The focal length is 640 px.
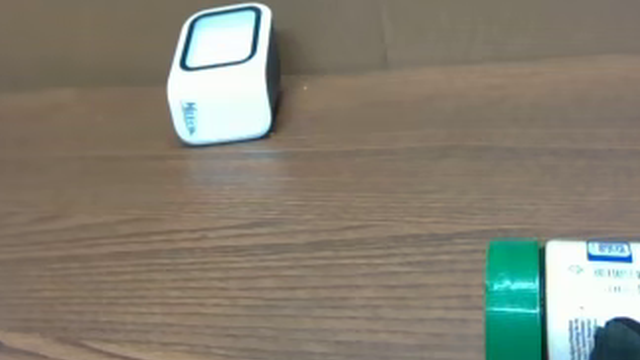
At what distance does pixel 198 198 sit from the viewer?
497 mm

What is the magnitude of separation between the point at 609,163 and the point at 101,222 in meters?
0.37

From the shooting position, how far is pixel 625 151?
447mm

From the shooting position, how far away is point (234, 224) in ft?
1.50

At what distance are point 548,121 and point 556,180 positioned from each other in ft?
0.27

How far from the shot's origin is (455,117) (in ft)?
1.75

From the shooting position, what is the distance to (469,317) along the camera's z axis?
1.133 feet

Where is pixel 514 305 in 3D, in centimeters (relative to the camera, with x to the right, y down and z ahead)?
(7.9, 5.0, 27.3)

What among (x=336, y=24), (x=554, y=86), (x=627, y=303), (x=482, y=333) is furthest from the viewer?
(x=336, y=24)

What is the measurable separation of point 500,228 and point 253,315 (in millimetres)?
158

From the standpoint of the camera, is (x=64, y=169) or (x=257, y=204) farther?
(x=64, y=169)

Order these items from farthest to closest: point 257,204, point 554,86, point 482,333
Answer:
point 554,86 > point 257,204 > point 482,333

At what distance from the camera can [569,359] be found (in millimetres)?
266

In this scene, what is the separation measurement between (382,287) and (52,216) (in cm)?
28.8

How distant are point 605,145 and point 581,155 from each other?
0.02 metres

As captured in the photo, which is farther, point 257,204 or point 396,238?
point 257,204

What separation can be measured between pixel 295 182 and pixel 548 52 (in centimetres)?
28.7

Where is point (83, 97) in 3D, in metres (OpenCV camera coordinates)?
(-0.280, -0.097, 0.740)

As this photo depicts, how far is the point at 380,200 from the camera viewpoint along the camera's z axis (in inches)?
17.72

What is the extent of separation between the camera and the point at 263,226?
0.45 metres

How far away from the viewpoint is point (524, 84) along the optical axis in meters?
0.56

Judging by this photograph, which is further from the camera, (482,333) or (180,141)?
(180,141)

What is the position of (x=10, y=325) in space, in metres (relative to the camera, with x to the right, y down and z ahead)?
(-0.195, 0.091, 0.405)
